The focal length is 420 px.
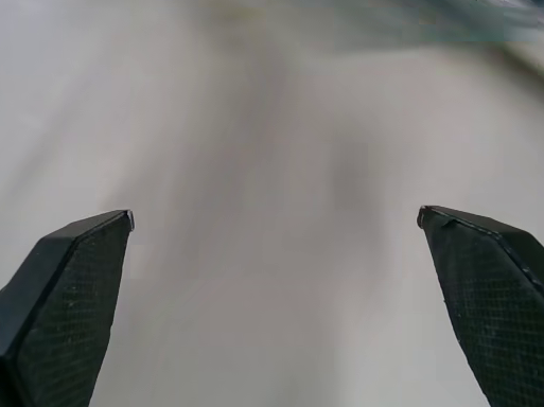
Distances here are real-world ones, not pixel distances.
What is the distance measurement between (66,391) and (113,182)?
0.361 ft

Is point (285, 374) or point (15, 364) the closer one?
point (15, 364)

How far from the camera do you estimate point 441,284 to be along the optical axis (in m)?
0.094

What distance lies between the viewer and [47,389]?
0.200ft

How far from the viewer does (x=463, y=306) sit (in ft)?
0.275

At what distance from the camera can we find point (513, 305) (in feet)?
0.226

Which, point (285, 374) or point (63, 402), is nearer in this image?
point (63, 402)

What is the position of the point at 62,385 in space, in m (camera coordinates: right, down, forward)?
(-0.033, 0.029, 0.065)

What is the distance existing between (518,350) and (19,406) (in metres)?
0.075

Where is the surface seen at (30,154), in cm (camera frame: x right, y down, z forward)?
(-10.0, -2.1, 16.9)

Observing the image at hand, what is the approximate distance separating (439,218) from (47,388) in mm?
83

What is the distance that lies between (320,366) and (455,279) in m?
0.066

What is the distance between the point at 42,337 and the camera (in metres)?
0.060

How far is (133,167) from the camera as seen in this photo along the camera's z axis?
0.171m

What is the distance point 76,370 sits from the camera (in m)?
0.069

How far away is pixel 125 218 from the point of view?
97 millimetres

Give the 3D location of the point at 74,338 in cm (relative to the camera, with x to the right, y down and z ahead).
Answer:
(-3.3, 2.3, 6.9)

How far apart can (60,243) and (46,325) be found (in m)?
0.016

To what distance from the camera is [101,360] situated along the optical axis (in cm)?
7.8
